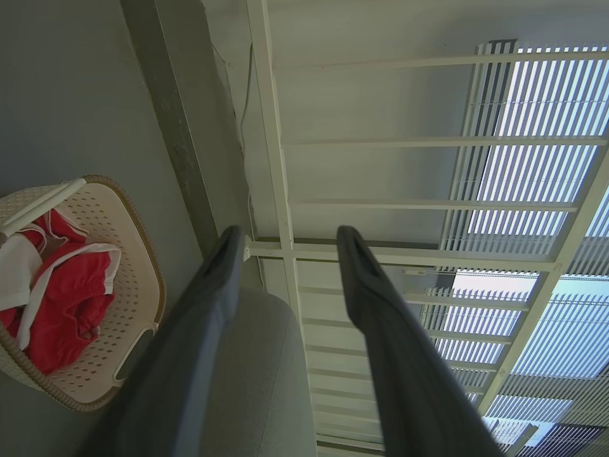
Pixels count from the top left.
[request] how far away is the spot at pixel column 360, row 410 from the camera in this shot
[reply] 1.628 metres
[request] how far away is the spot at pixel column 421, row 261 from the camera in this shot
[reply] 1.054 metres
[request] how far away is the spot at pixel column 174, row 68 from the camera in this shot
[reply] 0.643 metres
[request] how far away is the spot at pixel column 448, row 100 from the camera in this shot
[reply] 0.952 metres
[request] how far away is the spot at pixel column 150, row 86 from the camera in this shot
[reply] 0.657 metres
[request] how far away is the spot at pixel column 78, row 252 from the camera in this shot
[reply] 0.417 metres
